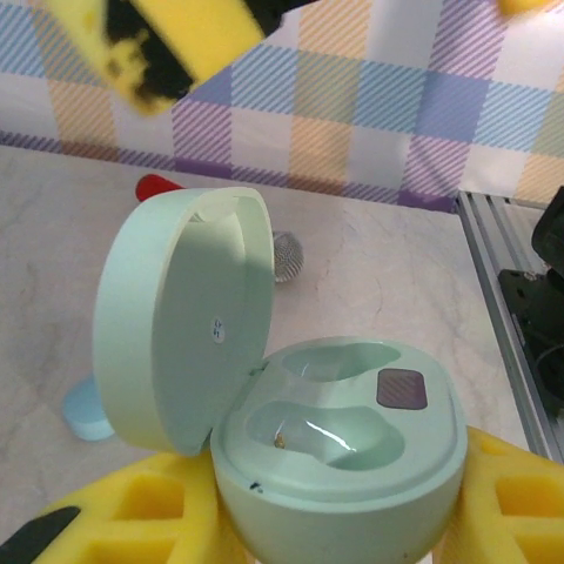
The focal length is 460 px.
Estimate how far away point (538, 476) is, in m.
0.07
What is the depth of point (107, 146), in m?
0.70
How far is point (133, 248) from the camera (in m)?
0.06
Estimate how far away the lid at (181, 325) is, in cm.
6.3
